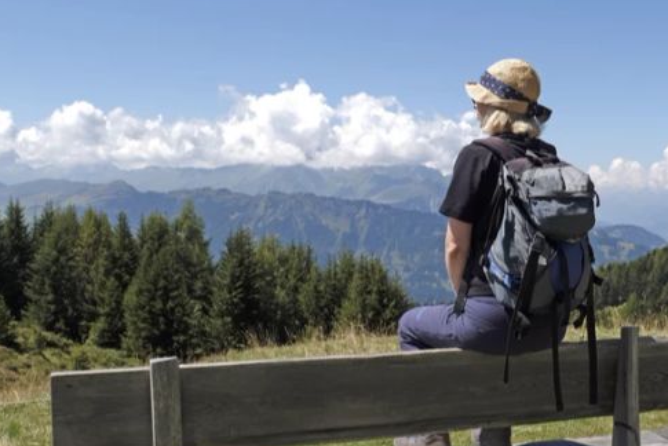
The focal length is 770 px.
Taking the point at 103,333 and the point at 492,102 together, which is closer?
the point at 492,102

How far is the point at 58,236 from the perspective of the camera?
79027 mm

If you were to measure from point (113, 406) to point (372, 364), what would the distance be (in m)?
1.07

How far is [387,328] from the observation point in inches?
720

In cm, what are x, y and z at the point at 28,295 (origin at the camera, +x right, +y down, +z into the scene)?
(-2950, 701, 7781)

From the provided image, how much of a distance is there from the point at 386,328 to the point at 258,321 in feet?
178

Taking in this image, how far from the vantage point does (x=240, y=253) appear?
7153 cm

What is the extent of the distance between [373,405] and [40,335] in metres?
72.4

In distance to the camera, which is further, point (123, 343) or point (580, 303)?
point (123, 343)

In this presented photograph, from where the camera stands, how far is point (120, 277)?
261 ft

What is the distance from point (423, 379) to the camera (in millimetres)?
3484

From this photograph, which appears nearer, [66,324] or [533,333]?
[533,333]

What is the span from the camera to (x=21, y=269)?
81.9 metres

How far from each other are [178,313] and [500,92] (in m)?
66.0

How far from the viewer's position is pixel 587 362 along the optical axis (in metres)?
3.77

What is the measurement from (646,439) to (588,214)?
1926mm

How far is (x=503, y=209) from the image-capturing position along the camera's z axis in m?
3.78

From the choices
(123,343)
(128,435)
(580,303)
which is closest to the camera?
(128,435)

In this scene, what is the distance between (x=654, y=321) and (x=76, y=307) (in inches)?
2757

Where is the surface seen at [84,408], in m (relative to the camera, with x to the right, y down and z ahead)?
(-0.94, 0.71, 3.05)

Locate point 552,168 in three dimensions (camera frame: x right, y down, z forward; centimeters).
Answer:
(102, -25, 352)

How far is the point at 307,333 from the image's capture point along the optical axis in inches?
750

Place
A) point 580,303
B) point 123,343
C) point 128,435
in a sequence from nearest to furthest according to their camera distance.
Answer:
point 128,435 < point 580,303 < point 123,343
